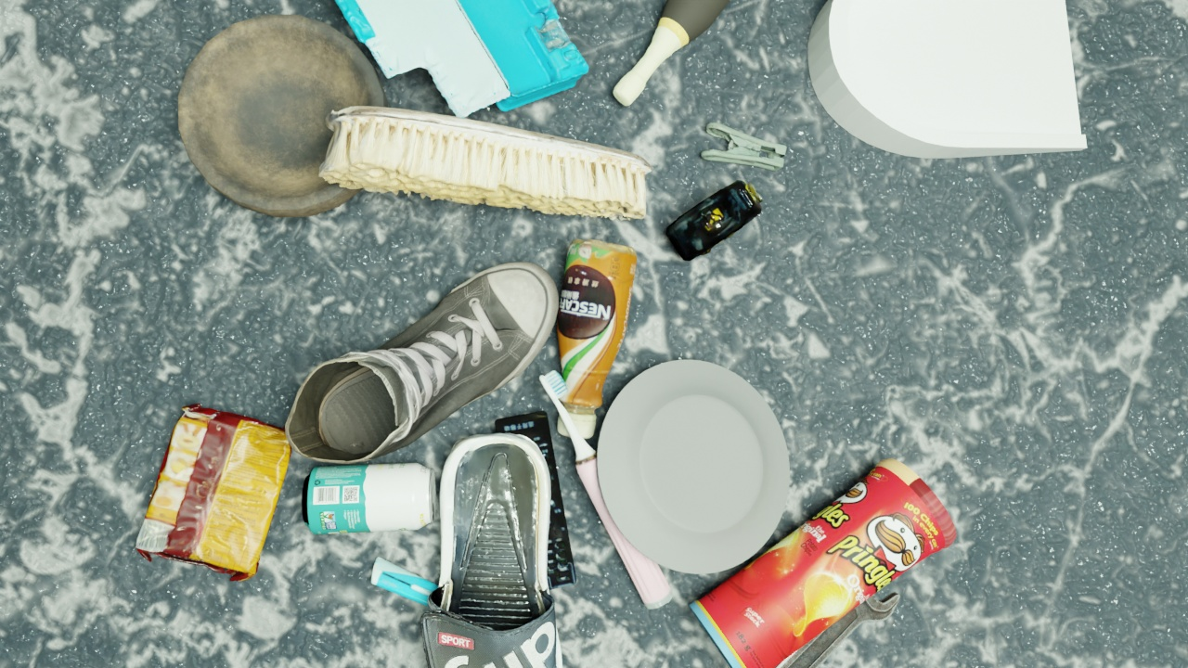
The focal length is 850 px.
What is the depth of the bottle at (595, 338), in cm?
72.4
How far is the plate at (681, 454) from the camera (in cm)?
71.0
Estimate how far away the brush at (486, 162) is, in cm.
67.8
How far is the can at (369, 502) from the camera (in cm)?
69.8
